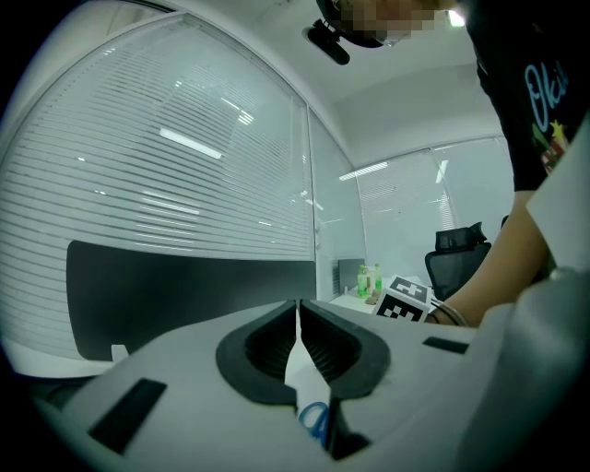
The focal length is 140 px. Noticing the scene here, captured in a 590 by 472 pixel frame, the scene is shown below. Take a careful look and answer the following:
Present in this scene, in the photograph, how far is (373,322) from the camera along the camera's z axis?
6.3 centimetres

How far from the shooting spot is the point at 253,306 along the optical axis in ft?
1.224

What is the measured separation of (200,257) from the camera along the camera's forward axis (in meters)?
0.288

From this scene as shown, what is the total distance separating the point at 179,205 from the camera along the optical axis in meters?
0.284

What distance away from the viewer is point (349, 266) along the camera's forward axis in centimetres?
103.9

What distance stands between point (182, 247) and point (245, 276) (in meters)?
0.184

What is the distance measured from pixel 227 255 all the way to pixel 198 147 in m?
0.343

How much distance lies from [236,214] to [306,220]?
38.9cm

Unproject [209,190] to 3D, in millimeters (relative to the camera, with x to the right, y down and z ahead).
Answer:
(-253, -120, 353)

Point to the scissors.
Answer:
(317, 421)

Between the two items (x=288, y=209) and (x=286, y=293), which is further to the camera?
(x=288, y=209)

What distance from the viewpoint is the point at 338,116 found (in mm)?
1970

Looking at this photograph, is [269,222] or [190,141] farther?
[269,222]

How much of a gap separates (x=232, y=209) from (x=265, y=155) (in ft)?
1.001

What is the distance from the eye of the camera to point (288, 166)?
0.668 meters

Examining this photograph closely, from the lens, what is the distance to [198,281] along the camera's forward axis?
273mm

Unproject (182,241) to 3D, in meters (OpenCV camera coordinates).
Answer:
(-0.279, 0.022, 0.283)

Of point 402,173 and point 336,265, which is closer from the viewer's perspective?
point 336,265
